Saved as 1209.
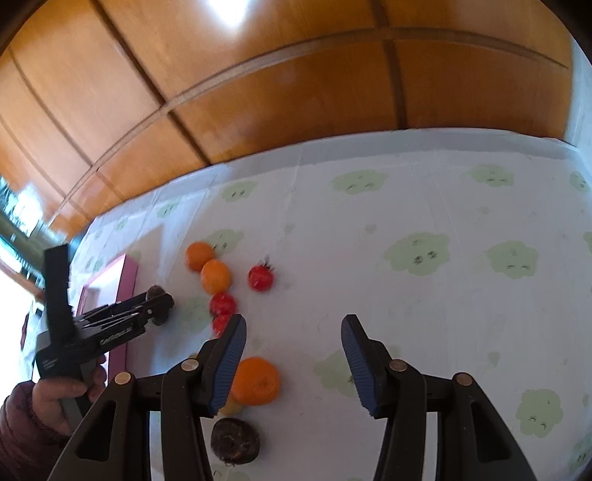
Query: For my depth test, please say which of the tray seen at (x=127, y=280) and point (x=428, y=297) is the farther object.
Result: tray seen at (x=127, y=280)
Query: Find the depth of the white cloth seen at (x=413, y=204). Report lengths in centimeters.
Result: 23.5
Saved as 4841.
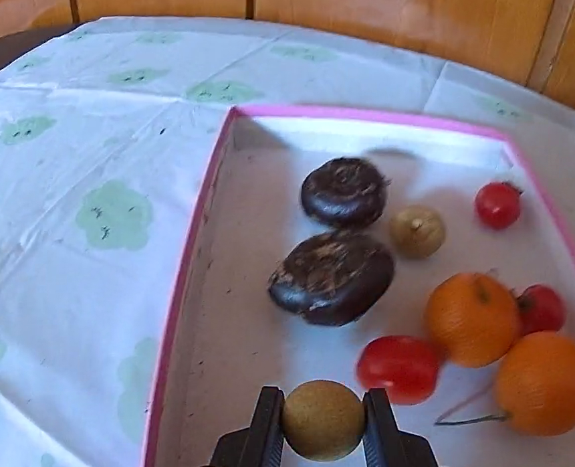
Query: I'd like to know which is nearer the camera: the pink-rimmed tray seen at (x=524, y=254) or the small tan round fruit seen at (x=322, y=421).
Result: small tan round fruit
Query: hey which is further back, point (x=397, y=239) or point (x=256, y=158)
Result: point (x=256, y=158)
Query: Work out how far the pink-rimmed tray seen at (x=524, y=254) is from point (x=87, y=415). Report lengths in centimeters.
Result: 23.5
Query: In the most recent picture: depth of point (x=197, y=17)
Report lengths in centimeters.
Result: 55.1
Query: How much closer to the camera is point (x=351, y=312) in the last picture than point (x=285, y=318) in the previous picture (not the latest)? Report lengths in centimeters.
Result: 6.0
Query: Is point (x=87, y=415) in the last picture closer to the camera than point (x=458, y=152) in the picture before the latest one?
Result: yes
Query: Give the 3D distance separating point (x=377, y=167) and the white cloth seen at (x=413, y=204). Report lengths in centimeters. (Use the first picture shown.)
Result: 7.8
